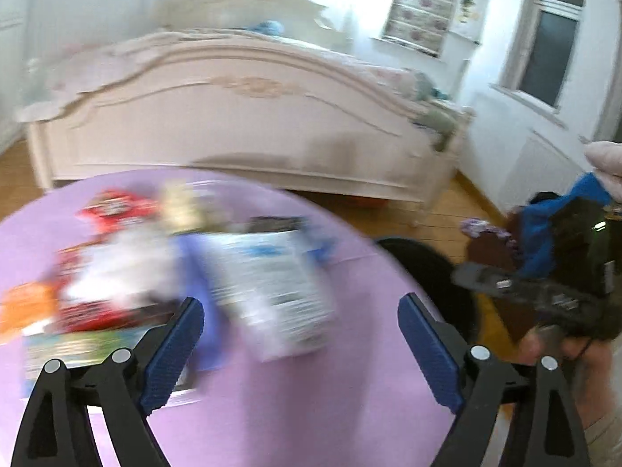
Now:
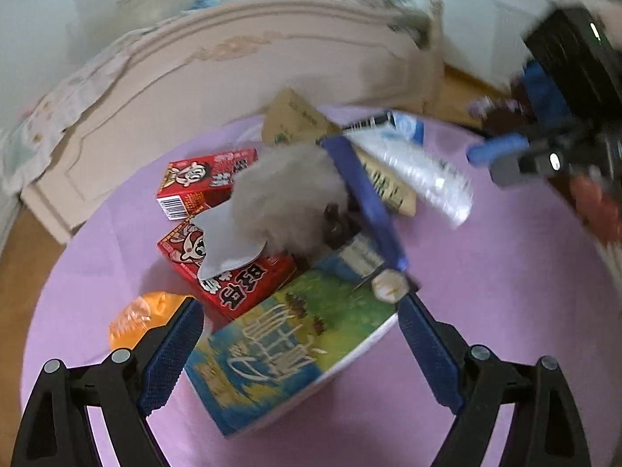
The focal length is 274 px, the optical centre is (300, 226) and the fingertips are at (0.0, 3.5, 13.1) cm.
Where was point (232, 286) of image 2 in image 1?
[77, 311]
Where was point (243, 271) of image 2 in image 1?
[89, 305]
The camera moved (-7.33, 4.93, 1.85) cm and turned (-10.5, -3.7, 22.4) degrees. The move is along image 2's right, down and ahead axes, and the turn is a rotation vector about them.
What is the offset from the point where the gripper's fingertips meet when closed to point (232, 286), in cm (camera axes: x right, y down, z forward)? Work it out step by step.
Same point in image 1: (77, 311)
Lens distortion: too large to triangulate
Estimated depth ≈ 15.3 cm
Right of the camera ≈ -3.9 cm
Down from the camera ≈ 3.5 cm
Offset = (right, down, depth) − fingertips = (-3.9, 3.5, 15.3) − (0.0, 3.5, 13.1) = (-3.9, 0.0, 2.2) cm
Between the fingers? no
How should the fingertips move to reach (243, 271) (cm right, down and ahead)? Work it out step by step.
Same point in image 1: (89, 305)
Lens distortion: too large to triangulate
Estimated depth ≈ 15.8 cm
Right of the camera ≈ -3.4 cm
Down from the camera ≈ 2.7 cm
Offset = (right, down, depth) − fingertips = (-3.4, 2.7, 15.8) − (0.0, 3.5, 13.1) = (-3.4, -0.8, 2.7) cm
Between the fingers? no
